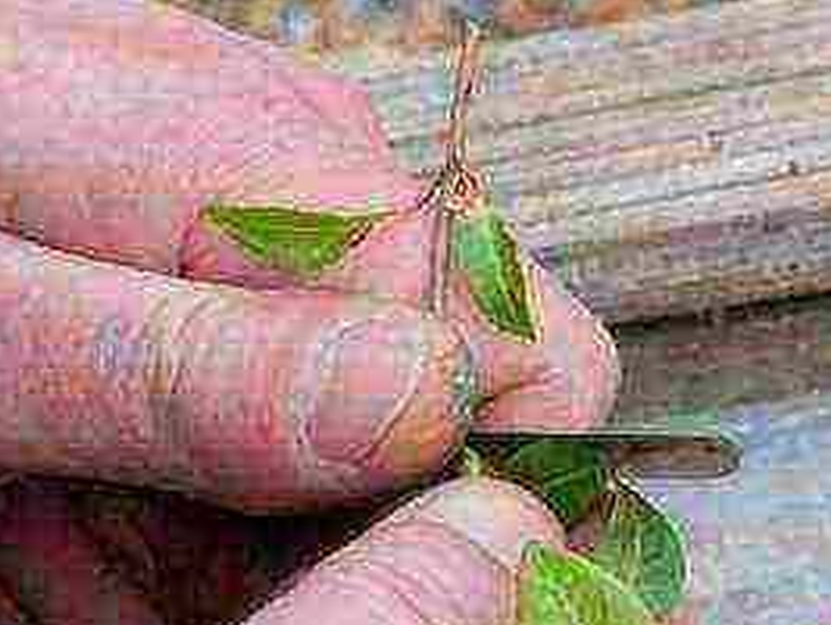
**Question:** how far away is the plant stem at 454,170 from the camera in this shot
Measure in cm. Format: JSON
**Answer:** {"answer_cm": 47.9}

